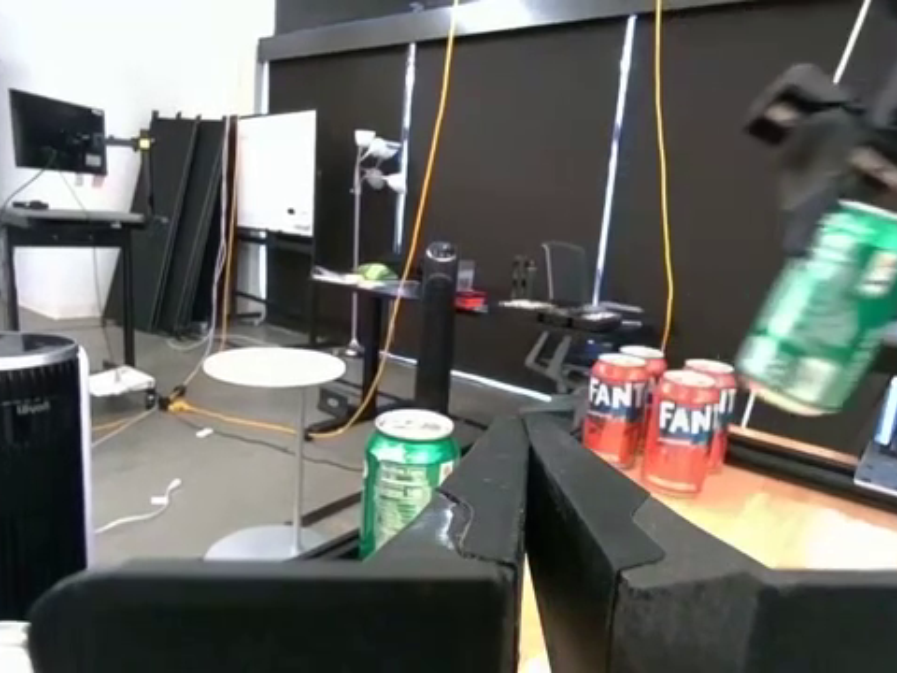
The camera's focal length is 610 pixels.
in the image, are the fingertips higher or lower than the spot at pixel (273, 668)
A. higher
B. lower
A
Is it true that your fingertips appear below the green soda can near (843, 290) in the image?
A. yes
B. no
A
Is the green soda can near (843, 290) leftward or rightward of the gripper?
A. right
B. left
A
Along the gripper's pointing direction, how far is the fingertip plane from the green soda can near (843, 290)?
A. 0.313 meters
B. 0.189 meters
B
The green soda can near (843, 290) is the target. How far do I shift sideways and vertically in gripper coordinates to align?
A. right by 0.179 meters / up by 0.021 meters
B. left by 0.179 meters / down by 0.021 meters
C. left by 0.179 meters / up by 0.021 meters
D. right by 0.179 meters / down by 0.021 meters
D
